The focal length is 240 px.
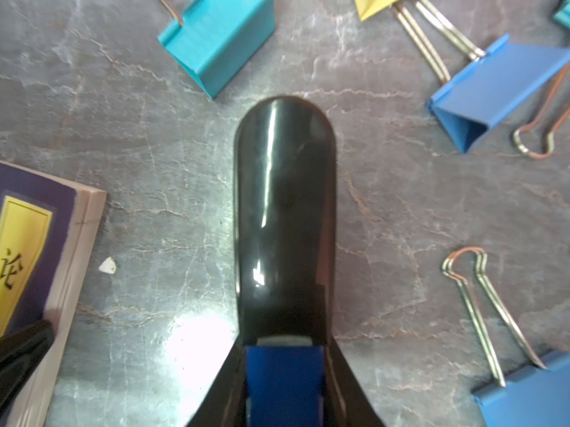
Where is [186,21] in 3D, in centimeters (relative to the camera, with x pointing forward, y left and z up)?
(11.7, 4.9, 8.9)

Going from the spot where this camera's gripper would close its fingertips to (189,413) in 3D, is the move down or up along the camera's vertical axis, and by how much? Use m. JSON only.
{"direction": "down", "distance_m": 0.051}

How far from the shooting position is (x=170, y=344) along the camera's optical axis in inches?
5.16

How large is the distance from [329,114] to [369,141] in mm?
26

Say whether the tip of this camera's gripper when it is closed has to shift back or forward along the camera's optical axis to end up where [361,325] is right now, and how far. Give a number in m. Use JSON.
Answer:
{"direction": "forward", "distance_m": 0.033}

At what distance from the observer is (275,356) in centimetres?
7.2

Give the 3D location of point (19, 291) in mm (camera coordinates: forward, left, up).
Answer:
(120, 135, -37)

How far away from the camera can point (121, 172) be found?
13.4 cm

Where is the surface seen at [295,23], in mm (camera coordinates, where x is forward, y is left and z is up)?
(130, -6, 97)

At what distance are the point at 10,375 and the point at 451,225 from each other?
221 millimetres

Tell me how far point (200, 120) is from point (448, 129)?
135 mm

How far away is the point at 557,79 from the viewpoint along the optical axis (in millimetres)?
128

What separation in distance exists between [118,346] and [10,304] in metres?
0.055

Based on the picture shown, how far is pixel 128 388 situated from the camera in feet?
0.434

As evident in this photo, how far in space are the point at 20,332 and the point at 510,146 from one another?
0.259 meters

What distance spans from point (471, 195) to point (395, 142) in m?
0.048

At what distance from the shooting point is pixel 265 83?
12.9 centimetres

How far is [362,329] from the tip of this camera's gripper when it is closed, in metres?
0.054

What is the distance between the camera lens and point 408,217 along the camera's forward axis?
13.0 centimetres

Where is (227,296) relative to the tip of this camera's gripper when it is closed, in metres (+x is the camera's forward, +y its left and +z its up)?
(0.033, 0.031, 0.008)

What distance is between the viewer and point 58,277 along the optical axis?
0.398 ft

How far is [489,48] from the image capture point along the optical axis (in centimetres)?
12.7
